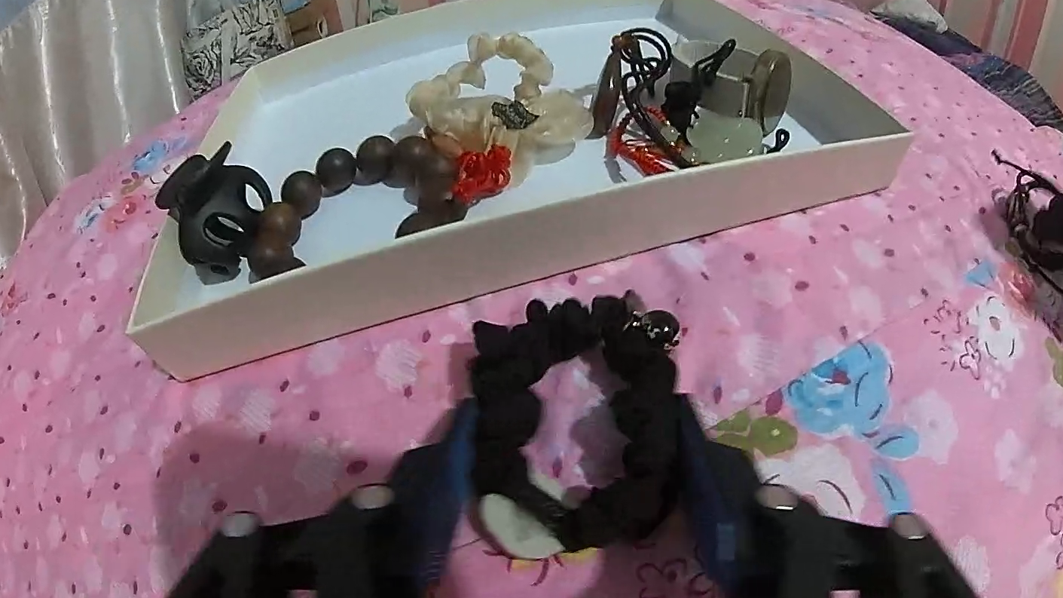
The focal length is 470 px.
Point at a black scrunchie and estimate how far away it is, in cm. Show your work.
Position in the image: (511, 361)
Opposite edges: (477, 423), (676, 423)
Span in the image = 676 - 477 = 199 px
True span ≈ 4.7 cm
Depth = focal length × true span / span in the image = 470 × 4.7 / 199 = 11.1 cm
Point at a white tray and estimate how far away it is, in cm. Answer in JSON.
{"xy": [340, 89], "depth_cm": 26.1}
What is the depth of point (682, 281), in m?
0.152
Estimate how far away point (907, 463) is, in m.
0.104
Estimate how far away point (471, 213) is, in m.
0.175
